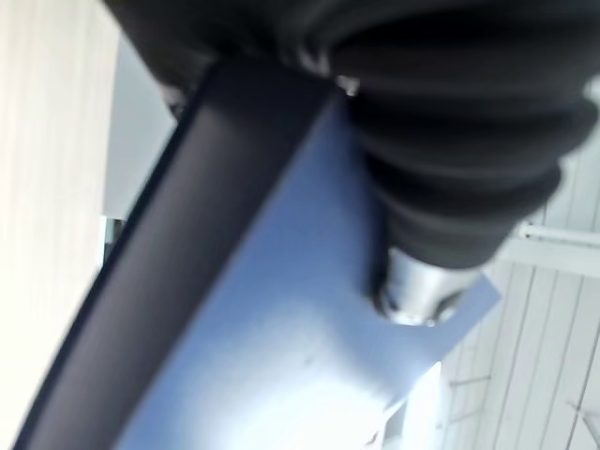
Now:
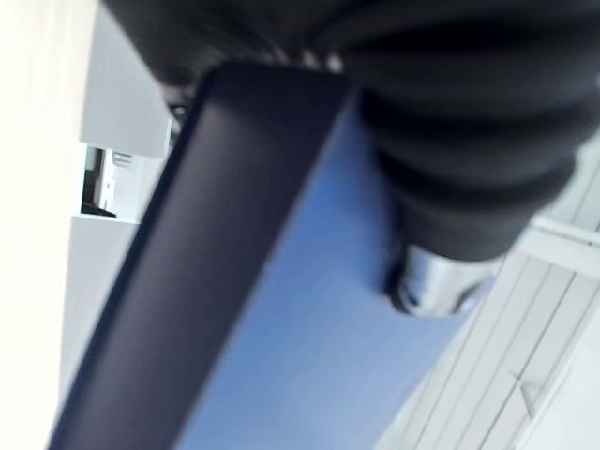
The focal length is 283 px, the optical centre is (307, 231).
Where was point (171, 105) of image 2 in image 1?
on the gripper
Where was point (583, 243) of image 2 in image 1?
out of view
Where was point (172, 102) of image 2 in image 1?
on the gripper
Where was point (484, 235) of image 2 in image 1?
on the gripper
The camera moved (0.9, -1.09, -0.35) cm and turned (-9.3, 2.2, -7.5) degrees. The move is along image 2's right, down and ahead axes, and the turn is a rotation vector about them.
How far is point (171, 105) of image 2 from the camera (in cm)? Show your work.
Match in image 1: it moves with the camera, so can't triangulate
Depth by eye ~ 8.9 cm
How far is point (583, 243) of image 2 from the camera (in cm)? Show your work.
Match in image 1: out of view, so can't triangulate
Depth by eye ~ 155.5 cm
